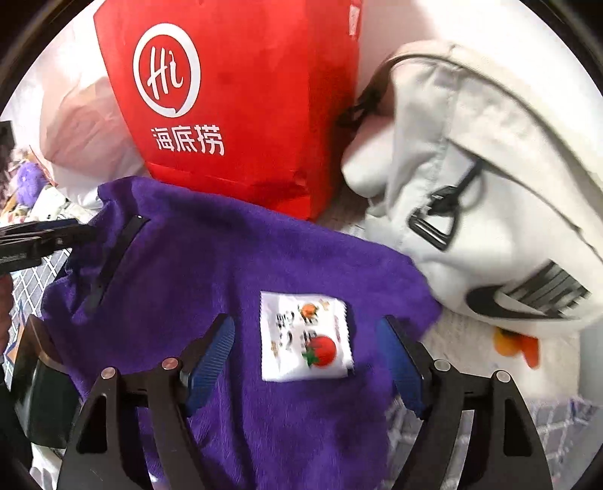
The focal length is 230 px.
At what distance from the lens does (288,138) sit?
5.18 inches

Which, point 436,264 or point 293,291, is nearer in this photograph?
point 436,264

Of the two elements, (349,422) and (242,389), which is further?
(242,389)

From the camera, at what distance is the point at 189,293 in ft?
0.567

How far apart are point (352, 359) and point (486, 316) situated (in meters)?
0.116

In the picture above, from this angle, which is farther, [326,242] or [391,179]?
[326,242]

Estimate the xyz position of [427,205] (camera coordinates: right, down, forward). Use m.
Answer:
(0.076, -0.032, 0.129)

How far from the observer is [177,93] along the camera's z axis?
118 mm

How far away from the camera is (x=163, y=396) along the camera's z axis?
0.053m

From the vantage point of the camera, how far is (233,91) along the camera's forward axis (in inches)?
4.36

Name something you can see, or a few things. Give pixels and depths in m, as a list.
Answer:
- white Nike bag [490,210]: 0.102 m
- label [305,337]: 0.151 m

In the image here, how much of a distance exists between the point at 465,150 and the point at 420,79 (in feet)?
0.153

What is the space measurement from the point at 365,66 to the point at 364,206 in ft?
0.464

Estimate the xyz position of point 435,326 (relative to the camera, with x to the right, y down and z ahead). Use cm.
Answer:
(10.6, 5.7, 16.2)

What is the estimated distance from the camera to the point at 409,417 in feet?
0.399

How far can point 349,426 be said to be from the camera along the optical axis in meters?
0.104

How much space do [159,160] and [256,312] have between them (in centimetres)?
19.0

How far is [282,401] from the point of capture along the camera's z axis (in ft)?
0.430
